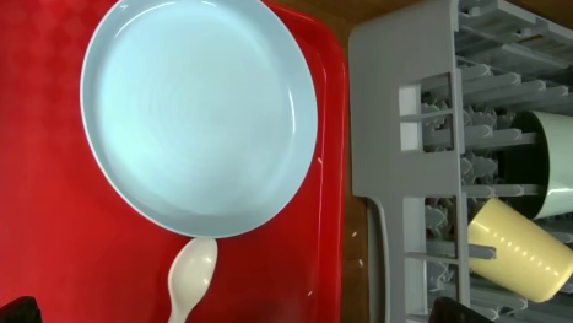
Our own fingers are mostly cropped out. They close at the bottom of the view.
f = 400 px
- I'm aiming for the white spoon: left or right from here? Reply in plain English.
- To center on the white spoon, the arm must translate left.
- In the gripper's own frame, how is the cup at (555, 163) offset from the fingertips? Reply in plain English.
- Measured from the fingertips in gripper coordinates, the cup at (555, 163) lies 29.6 cm right, 7.9 cm down and 26.5 cm forward.
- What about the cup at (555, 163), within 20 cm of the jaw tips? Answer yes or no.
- No.
